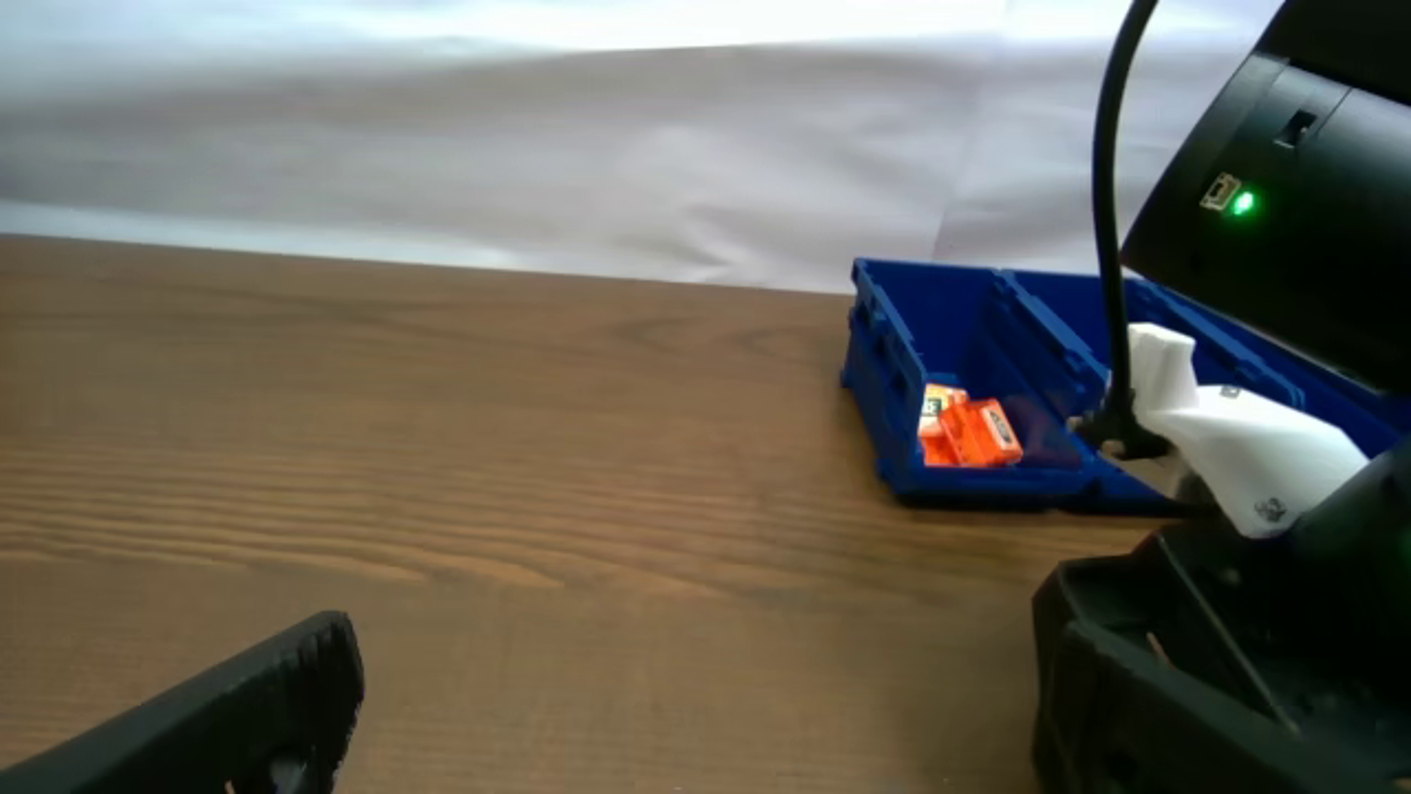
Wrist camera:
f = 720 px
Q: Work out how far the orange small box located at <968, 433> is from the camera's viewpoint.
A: around 391 millimeters
